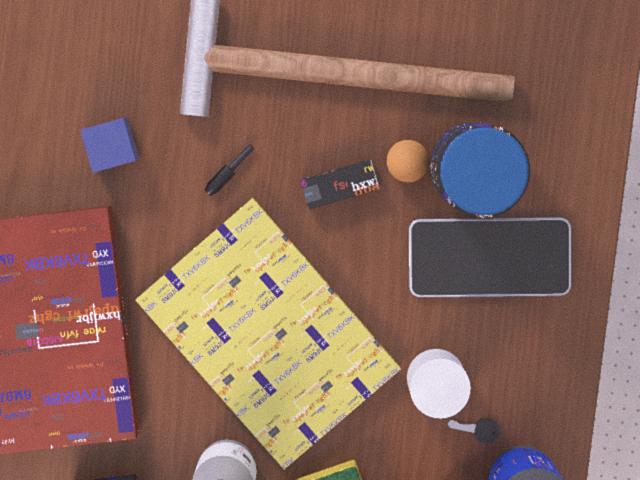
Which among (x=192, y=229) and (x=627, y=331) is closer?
(x=192, y=229)

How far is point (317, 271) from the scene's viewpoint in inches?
74.41

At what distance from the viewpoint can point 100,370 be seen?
1862 millimetres

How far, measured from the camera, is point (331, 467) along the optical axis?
6.233ft

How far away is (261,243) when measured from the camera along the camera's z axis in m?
1.872

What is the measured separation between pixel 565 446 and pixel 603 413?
0.716 metres

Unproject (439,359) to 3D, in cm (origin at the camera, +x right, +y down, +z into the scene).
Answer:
(11.0, 11.0, 182.5)

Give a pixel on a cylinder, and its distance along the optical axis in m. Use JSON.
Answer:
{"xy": [438, 383], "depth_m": 1.826}

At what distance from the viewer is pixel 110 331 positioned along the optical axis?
6.101 ft

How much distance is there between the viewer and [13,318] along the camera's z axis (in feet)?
6.099

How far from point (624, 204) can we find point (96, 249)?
0.949m

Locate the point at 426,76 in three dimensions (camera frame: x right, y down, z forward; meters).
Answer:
(0.099, -0.152, 1.852)

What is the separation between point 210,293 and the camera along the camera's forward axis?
187.6cm

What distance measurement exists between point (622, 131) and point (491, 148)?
0.631 feet

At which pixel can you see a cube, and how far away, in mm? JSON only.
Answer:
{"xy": [109, 144], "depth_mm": 1841}

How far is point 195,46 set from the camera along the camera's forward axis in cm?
184.9

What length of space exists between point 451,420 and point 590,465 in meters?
0.758

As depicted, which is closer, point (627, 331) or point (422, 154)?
point (422, 154)
